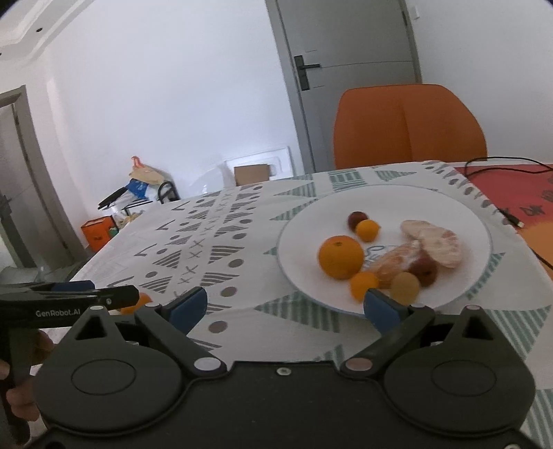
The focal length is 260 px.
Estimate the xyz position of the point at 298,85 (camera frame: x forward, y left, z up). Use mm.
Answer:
(1439, -87, 890)

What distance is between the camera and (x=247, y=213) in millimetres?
405

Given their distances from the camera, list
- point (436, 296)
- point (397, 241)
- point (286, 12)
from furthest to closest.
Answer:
point (286, 12) → point (397, 241) → point (436, 296)

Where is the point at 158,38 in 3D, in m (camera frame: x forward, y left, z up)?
(1.308, 0.894, 1.354)

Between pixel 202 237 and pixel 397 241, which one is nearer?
pixel 397 241

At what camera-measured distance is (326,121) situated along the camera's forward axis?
153.7 cm

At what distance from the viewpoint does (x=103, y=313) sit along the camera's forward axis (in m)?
0.071

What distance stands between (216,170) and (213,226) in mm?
1335

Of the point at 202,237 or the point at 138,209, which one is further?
the point at 138,209

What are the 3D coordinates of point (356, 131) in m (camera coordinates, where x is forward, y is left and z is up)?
(0.647, -0.196, 0.264)

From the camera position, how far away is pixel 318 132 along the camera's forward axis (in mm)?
1577

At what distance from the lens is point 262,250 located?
308 mm

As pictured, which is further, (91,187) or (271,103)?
(91,187)

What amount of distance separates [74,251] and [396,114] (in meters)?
3.055

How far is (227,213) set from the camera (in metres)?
0.428

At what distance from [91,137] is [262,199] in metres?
2.233

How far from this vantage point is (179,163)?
179.4 centimetres

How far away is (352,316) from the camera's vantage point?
19.9 centimetres

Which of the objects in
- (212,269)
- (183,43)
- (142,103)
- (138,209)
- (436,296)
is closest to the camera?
(436,296)

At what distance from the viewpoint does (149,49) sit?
135.0cm

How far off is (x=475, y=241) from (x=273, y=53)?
1.625 metres

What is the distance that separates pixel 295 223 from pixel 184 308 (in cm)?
18.9

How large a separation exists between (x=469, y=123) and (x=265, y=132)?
1299 millimetres
